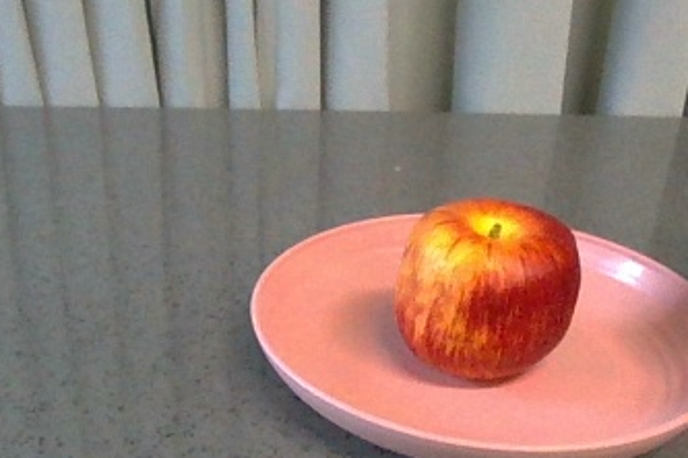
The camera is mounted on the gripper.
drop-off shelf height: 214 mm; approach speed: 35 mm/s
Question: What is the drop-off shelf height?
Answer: The drop-off shelf height is 214 mm.

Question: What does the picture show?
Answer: It shows a red and yellow apple on a pink plate on a grey tabletop.

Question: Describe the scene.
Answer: A red and yellow apple sits on a shallow pink plate, on a speckled grey surface. Behind it hang pale grey-white curtain-like folds, which are faintly reflected in the surface. The plate is at the right and is partly cut off by the edge of the photo.

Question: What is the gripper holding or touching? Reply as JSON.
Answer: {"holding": null, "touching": null}

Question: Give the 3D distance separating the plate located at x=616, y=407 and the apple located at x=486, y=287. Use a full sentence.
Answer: The real-world distance between the plate located at x=616, y=407 and the apple located at x=486, y=287 is approximately 7.6 cm.

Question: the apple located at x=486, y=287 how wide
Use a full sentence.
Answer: A gripper closing on the apple located at x=486, y=287 needs an opening of about 6.8 cm.

